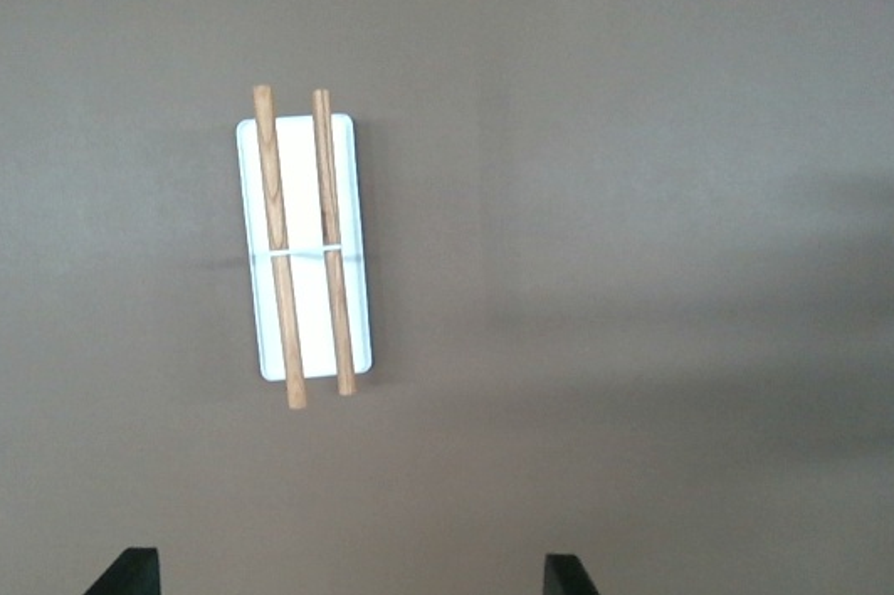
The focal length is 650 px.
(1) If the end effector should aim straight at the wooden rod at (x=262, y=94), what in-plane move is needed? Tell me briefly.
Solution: The offset is 8.5 cm left and 21.6 cm up.
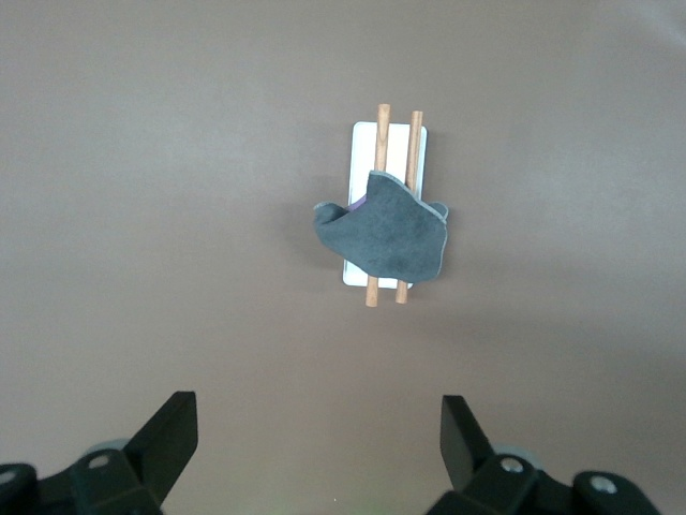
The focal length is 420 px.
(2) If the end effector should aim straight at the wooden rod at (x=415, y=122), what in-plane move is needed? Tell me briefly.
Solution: The offset is 9.4 cm right and 20.2 cm up.
